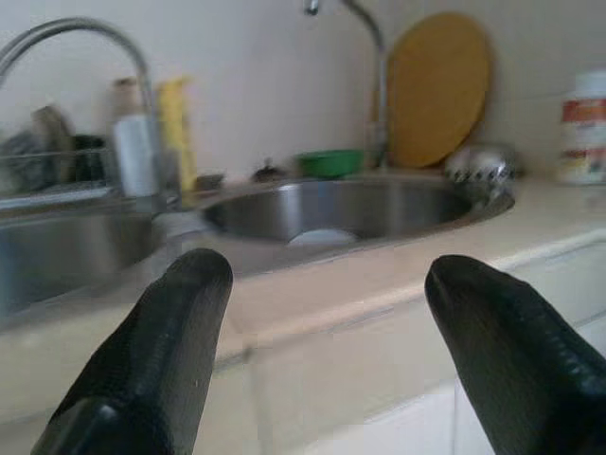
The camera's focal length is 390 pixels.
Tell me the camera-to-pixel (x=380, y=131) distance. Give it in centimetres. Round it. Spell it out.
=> seventy-nine centimetres
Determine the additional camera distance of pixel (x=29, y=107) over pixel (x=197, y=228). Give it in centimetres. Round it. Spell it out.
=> sixteen centimetres
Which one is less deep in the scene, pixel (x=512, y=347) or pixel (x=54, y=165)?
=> pixel (x=512, y=347)
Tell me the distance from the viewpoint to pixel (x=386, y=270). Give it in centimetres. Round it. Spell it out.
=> twenty-six centimetres
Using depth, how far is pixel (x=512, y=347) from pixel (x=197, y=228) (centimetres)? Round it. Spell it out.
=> forty centimetres
